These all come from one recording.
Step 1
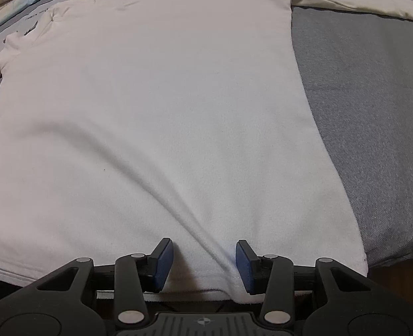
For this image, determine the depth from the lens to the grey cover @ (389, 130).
0.190 meters
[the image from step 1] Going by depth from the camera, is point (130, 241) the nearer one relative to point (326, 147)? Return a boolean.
true
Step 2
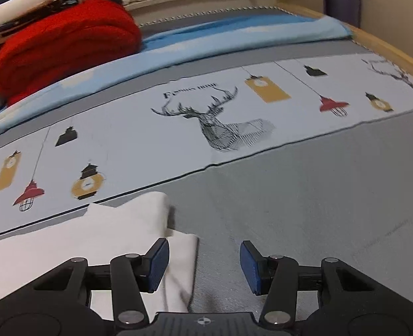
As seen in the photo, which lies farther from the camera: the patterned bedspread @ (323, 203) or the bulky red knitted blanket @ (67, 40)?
the bulky red knitted blanket
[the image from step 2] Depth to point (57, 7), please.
0.652 meters
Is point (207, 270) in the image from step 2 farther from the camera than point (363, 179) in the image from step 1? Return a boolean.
true
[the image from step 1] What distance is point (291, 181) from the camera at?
0.178 meters
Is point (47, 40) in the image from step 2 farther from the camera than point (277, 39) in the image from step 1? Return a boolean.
true
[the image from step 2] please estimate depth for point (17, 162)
0.459 meters
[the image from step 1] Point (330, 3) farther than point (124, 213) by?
0.132 meters
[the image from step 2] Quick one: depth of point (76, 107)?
0.593 meters
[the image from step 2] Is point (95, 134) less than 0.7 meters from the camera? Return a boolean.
true
